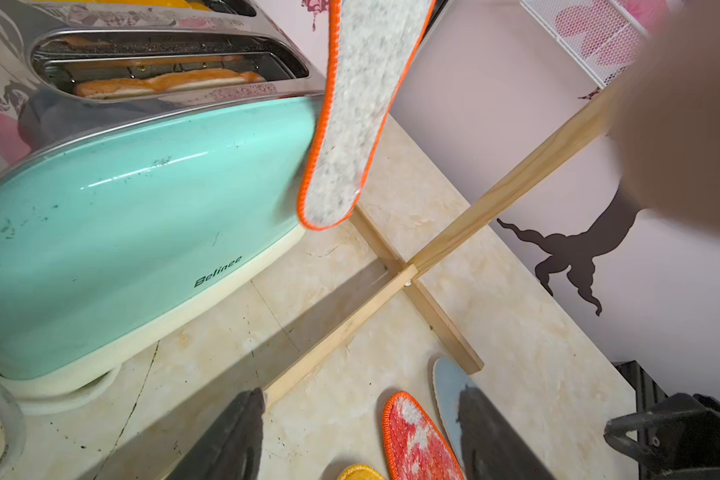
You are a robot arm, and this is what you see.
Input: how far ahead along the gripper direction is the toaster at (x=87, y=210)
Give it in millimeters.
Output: 54
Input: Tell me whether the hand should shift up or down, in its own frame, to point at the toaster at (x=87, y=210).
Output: up
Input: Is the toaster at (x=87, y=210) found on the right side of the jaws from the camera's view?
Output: No
